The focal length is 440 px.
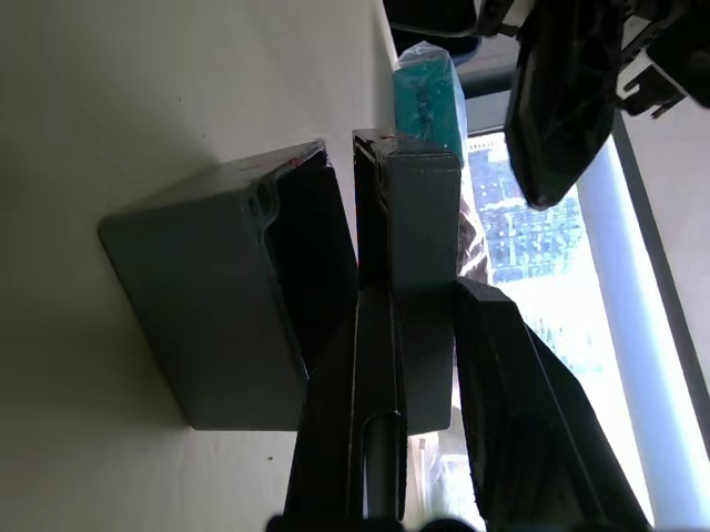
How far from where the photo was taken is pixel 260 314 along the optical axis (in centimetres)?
10.4

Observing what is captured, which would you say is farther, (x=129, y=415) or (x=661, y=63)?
(x=661, y=63)

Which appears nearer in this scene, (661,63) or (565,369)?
(565,369)

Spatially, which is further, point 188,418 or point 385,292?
point 188,418

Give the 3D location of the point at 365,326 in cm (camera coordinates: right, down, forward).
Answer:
(0.2, 1.2, 8.0)

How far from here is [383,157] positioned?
8.9 cm

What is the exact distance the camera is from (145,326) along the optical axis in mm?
113

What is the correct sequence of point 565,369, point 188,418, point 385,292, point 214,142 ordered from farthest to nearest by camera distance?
point 214,142 → point 188,418 → point 385,292 → point 565,369

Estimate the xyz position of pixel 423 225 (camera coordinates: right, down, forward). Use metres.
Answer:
(0.014, -0.008, 0.090)

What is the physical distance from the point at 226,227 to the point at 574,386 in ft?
0.245

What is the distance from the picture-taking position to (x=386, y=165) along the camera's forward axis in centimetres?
8.7

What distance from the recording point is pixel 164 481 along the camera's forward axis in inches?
4.48

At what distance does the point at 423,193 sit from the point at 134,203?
8.0 cm

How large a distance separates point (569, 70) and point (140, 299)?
0.137 m

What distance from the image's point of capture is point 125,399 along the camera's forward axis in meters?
0.107

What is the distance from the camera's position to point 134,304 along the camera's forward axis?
0.362 ft

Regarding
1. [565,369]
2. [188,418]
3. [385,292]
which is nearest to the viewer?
[565,369]

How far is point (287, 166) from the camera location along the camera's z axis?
0.109 metres

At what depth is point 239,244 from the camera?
0.321 ft

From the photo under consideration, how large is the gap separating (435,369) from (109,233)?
84 mm

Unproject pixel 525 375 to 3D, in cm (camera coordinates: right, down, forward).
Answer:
(2.5, 1.7, 6.4)

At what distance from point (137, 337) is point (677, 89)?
0.223m

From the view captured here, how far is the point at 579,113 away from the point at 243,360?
12.0 cm
